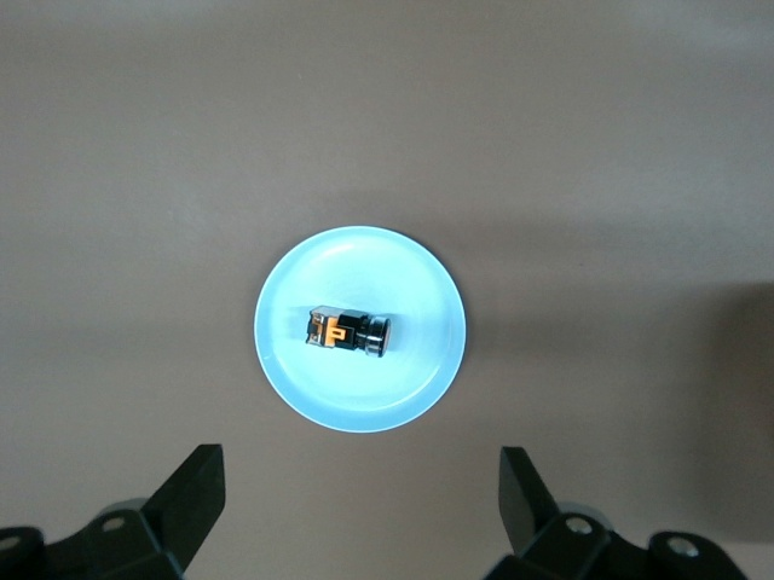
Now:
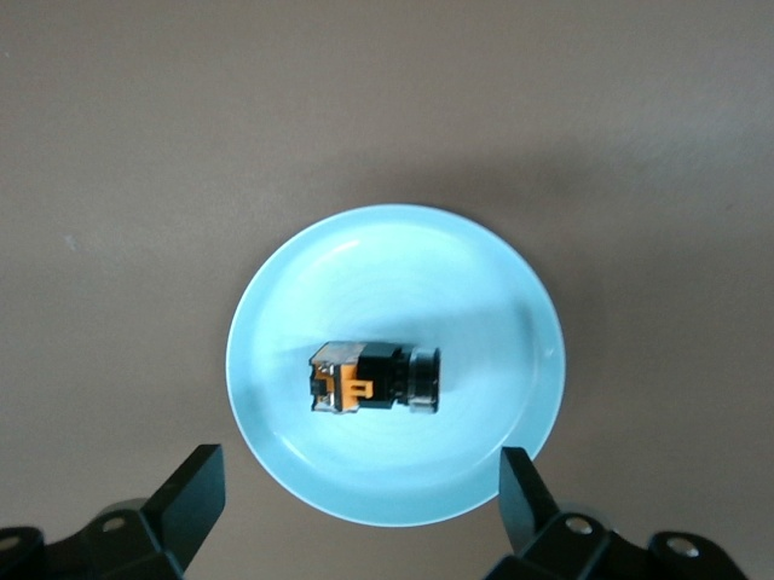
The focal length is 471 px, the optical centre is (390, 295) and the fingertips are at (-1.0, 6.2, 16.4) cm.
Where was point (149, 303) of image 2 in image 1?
[212, 262]
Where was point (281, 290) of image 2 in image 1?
[299, 267]
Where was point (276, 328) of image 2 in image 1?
[291, 291]
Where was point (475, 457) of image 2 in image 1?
[401, 396]
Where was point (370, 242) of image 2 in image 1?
[360, 248]
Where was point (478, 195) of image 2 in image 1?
[430, 231]
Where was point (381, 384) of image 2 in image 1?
[350, 332]
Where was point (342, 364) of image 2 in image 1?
[330, 317]
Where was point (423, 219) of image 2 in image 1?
[395, 239]
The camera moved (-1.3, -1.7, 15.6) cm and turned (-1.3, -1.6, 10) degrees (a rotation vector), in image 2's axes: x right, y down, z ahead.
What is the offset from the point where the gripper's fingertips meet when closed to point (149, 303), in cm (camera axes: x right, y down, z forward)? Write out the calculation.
Match in image 1: (212, 262)
Lens distortion: small
With the camera's turn undone = (212, 262) rotated by (1.3, 1.6, -10) degrees = (223, 282)
Parallax in x = 223 − 149 = 74 px
Pixels from centre = 223 − 390 = -167 px
Depth = (focal length × move right − pixels from centre × move ahead) ÷ parallax = (471 × (-1.3) − (-167) × 15.6) ÷ 74 = (-612.3 − (-2605.2)) ÷ 74 = 1992.9 ÷ 74 = 26.9 cm
Right of the camera ≈ -13.9 cm
Down from the camera ≈ 0.5 cm
From the fingertips = (right, down, depth) − fingertips = (-13.9, 0.5, 26.9) − (-1.0, 6.2, 16.4) = (-12.9, -5.7, 10.5) cm
Is that point where the fingertips would close? no
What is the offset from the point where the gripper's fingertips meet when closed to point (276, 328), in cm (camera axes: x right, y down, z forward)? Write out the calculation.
Match in image 1: (291, 291)
Lens distortion: small, but there's too little parallax to triangulate reliably
Estimated depth ≈ 26.4 cm
Right of the camera = (x − centre x) × depth ÷ focal length = (276 − 390) × 26.4 ÷ 471 = -6.4 cm
Down from the camera = (y − centre y) × depth ÷ focal length = (328 − 295) × 26.4 ÷ 471 = 1.8 cm
From the fingertips = (right, down, depth) − fingertips = (-6.4, 1.8, 26.4) − (-1.0, 6.2, 16.4) = (-5.4, -4.4, 10.0) cm
Is that point where the fingertips would close? no
